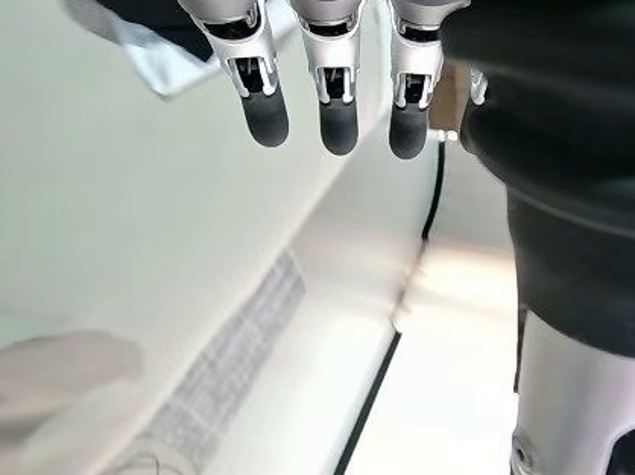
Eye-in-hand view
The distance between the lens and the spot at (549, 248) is 0.06 metres.
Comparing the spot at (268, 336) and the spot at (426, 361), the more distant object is the spot at (426, 361).
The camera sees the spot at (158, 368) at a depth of 0.44 metres.
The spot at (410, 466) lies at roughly 1.76 metres from the camera.
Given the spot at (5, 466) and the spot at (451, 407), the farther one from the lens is the spot at (451, 407).
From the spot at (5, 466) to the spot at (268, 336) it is 0.95 metres.
